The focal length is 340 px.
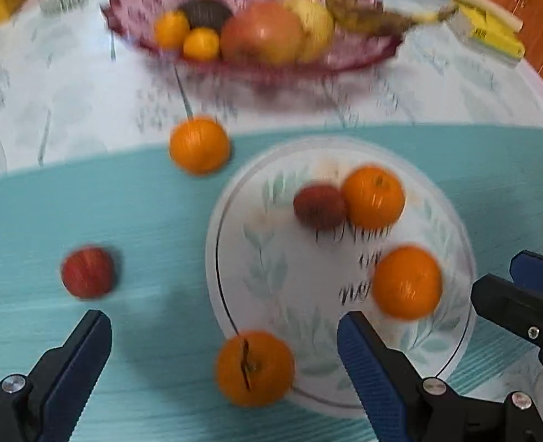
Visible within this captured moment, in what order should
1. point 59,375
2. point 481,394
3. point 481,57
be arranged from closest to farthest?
1. point 59,375
2. point 481,394
3. point 481,57

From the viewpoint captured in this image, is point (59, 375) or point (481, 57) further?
point (481, 57)

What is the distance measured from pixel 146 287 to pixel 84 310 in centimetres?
4.1

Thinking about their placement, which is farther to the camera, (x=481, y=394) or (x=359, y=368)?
(x=481, y=394)

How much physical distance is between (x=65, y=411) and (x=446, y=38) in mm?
613

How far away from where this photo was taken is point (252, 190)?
0.234 metres

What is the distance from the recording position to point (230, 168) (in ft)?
0.789

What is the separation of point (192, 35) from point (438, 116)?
0.256 metres

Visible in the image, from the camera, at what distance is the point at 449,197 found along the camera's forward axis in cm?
26.2

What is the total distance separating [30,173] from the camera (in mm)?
213

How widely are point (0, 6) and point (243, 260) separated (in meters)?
0.539

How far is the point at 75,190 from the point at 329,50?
0.250 metres

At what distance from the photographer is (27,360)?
0.150m

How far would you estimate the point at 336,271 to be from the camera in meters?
0.213

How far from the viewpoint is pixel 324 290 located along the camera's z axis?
0.205 m

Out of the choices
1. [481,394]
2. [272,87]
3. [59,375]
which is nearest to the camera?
[59,375]

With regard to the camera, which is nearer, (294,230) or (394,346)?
(394,346)

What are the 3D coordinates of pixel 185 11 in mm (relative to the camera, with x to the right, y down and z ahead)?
(-71, -192, 259)

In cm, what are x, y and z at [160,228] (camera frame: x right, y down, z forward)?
(-7.1, 0.5, 20.9)

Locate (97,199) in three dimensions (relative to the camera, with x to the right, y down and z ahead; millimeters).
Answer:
(-120, -15, 212)

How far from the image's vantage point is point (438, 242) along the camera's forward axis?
0.237 meters

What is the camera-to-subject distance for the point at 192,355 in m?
0.174

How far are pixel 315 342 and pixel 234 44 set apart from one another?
21.8cm
